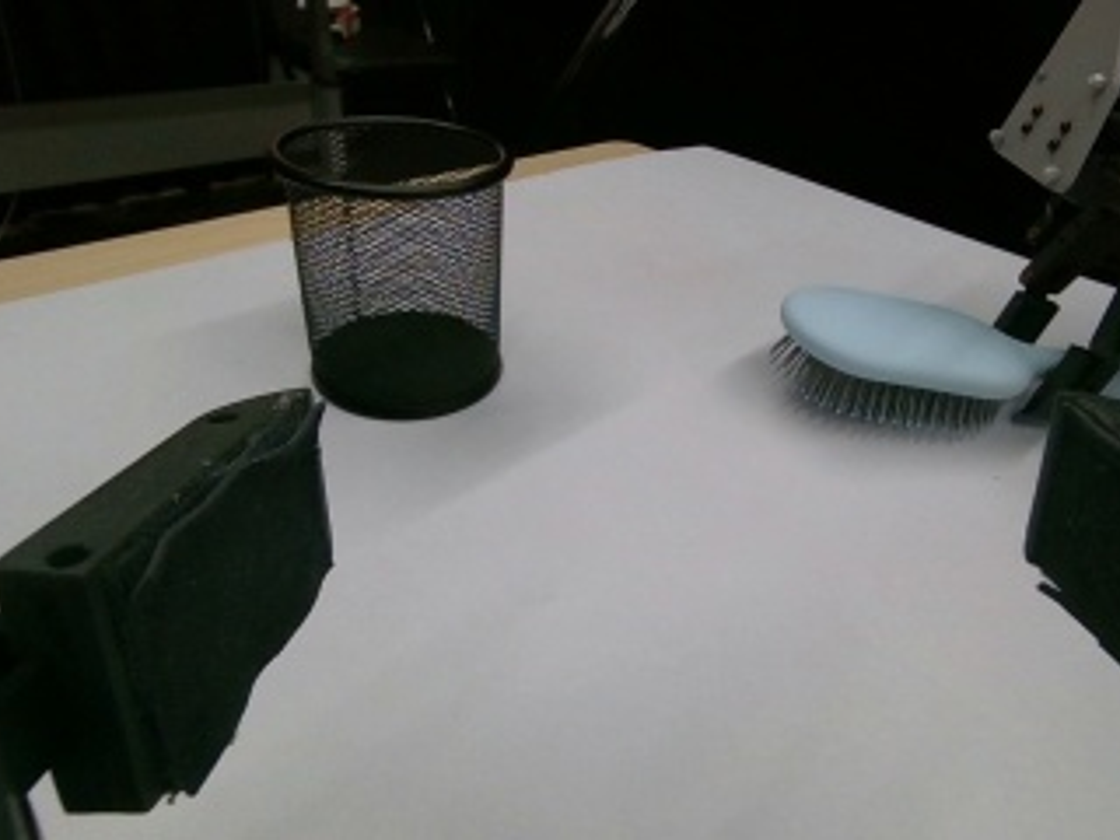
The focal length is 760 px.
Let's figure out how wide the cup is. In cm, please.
approximately 7.4cm

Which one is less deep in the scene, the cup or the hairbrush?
the cup

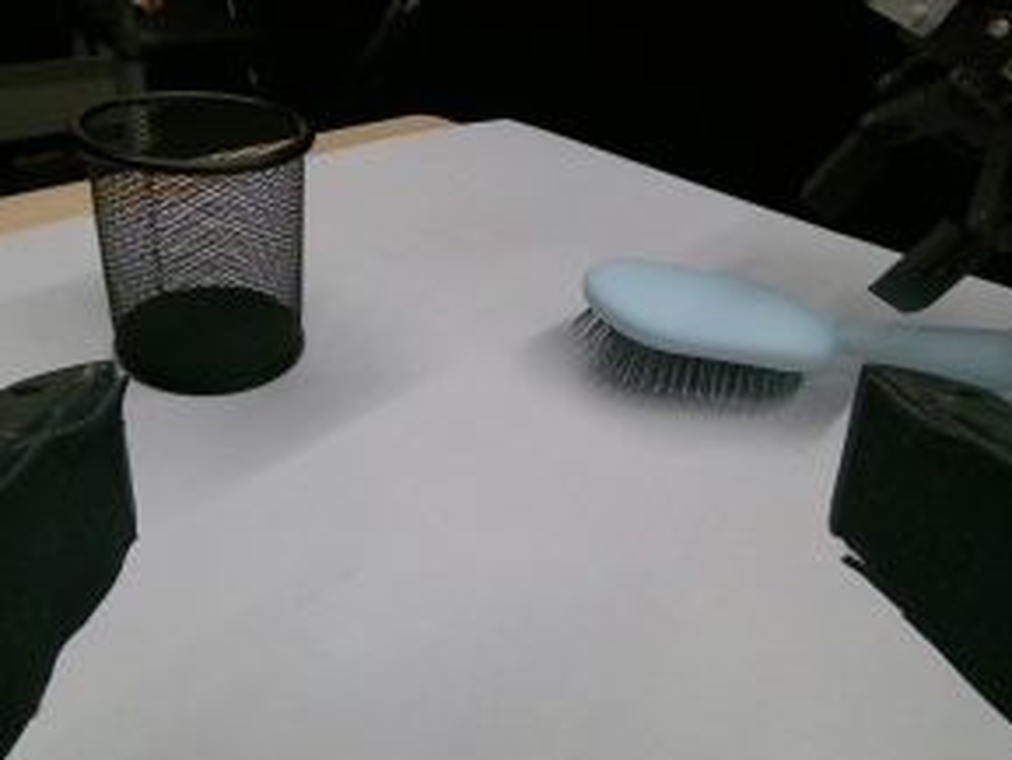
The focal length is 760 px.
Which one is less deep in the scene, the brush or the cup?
the cup

